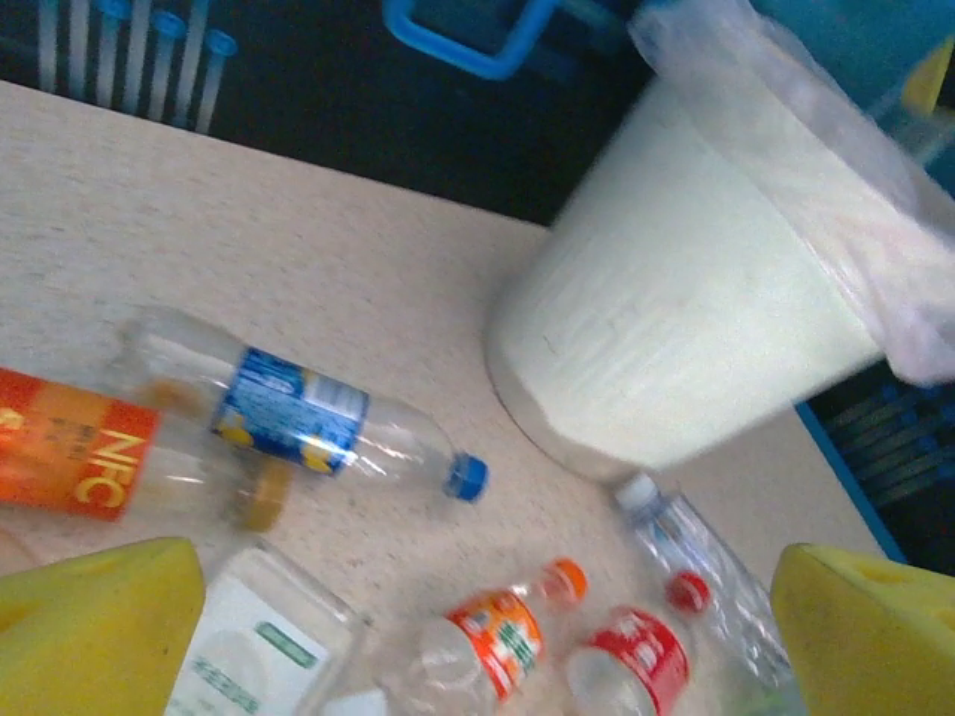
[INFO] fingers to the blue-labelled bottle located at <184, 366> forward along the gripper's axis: 21 cm
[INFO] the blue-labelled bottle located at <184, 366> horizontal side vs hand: left
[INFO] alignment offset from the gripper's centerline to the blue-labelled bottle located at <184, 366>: left: 17 cm; down: 7 cm
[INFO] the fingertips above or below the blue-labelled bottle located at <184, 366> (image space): below
